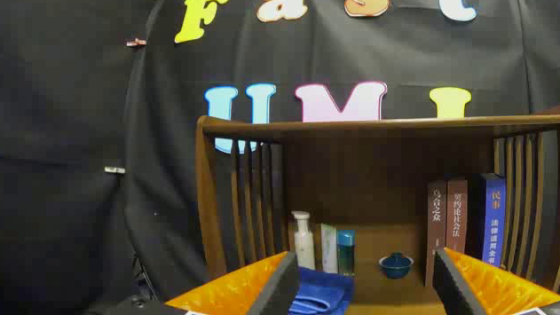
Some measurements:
distance from the teal box at pixel [344, 251] to the surface at [427, 125] is roughly 38.7 cm
Along the camera's viewing axis, the countertop at pixel [394, 313] is 41.6 cm out.
The white pump bottle at pixel [303, 240] appears at a camera distance of 61.9 cm.
Comparing how far the folded blue cloth at pixel [318, 301] and the small blue lidded cup at pixel [397, 263] are from the camera, the nearer is the folded blue cloth.
The estimated depth of the wooden cabinet at pixel [375, 220] from the camera is 66.7 cm.
Looking at the surface at [445, 2] and the teal box at pixel [344, 251], the camera sits closer to the teal box at pixel [344, 251].
The distance between the lens and the surface at [185, 257] is 124.8 cm.
